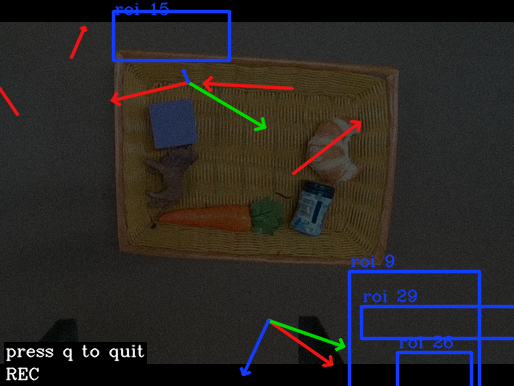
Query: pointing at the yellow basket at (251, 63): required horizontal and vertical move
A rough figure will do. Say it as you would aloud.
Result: right: six centimetres; up: eighteen centimetres
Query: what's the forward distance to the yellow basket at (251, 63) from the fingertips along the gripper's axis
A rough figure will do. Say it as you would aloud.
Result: thirty-six centimetres
